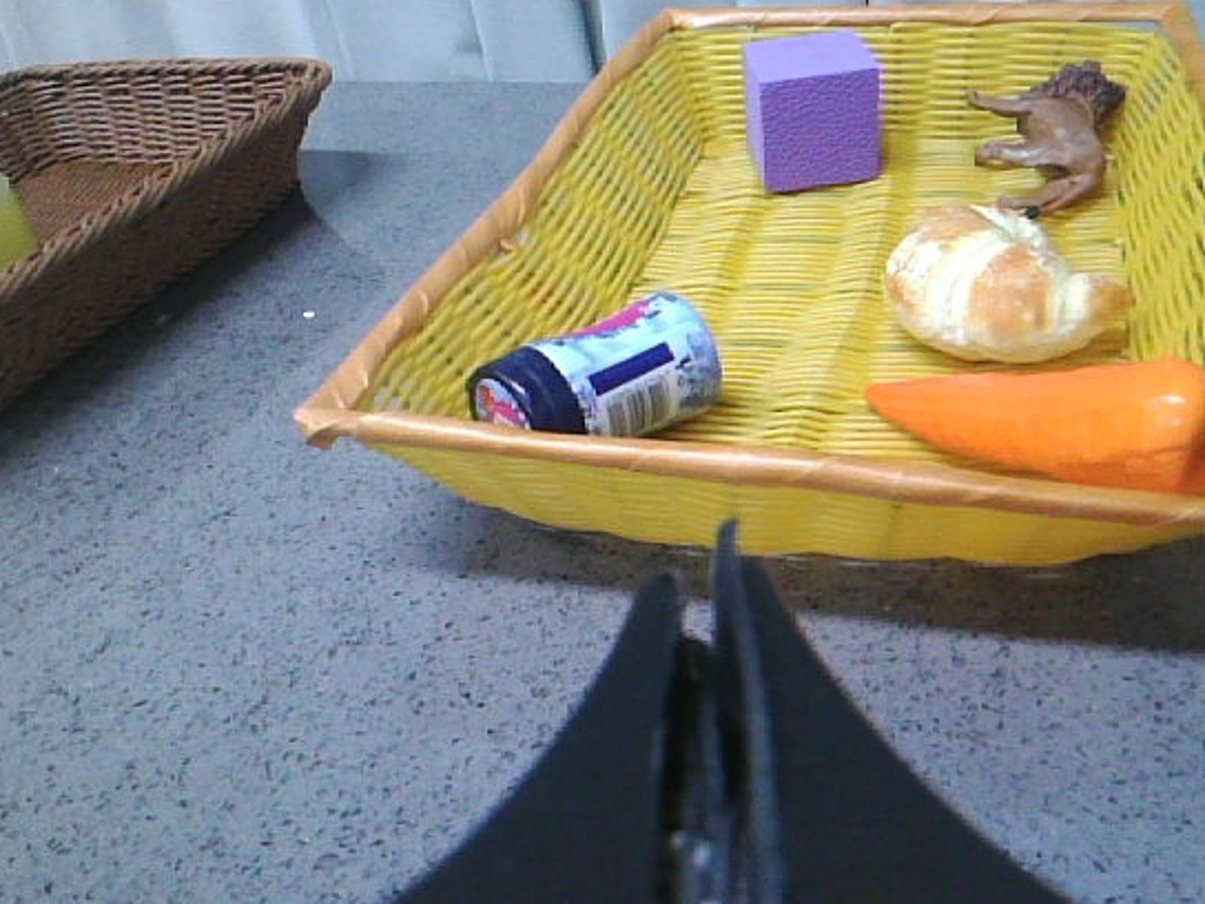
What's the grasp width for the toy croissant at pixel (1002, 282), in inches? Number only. 3.0
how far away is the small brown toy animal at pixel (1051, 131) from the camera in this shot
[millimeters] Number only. 528
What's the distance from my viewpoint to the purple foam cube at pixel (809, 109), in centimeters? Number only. 53.8
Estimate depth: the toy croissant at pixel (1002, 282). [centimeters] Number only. 40.2
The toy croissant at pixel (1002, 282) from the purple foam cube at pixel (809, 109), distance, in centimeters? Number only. 17.4
